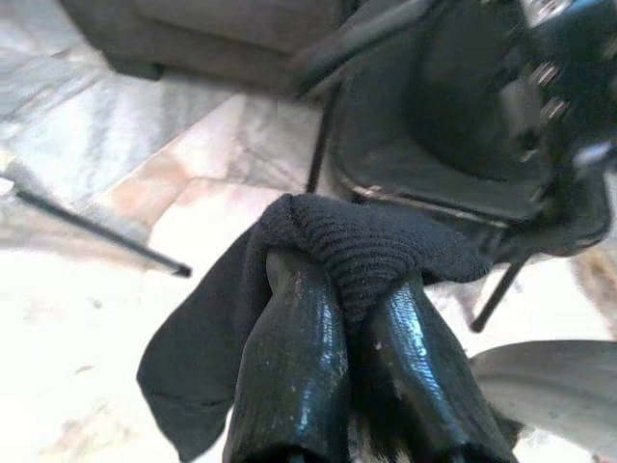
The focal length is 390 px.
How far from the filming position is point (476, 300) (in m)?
0.794

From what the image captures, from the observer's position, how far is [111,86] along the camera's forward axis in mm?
912

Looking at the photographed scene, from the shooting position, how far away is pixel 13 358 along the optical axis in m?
0.682

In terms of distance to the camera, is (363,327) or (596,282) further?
(596,282)

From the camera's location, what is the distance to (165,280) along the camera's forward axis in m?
0.770

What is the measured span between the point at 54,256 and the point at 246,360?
858 mm

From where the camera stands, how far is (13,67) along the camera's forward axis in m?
0.905

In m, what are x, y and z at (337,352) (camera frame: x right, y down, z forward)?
(0.004, 0.018, 0.058)

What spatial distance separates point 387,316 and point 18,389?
2.746 ft

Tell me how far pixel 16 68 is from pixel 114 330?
27.11 inches

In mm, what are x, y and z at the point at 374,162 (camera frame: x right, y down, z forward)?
(77, -86, 451)

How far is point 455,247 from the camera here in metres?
0.091

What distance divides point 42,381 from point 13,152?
49.5 cm

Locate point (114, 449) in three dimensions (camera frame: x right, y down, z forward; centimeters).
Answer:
(-33.1, 36.3, 64.5)

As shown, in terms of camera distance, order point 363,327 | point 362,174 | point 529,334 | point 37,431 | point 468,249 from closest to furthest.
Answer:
1. point 363,327
2. point 468,249
3. point 362,174
4. point 37,431
5. point 529,334

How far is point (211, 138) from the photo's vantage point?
2.920 ft

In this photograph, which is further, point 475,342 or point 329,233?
point 475,342

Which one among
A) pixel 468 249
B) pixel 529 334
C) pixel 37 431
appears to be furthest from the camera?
pixel 529 334

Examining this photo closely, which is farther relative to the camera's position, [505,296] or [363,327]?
[505,296]

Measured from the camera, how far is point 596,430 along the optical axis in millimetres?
282

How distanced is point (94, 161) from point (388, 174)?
2.276ft

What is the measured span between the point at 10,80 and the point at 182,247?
0.597 metres

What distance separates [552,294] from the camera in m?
0.814
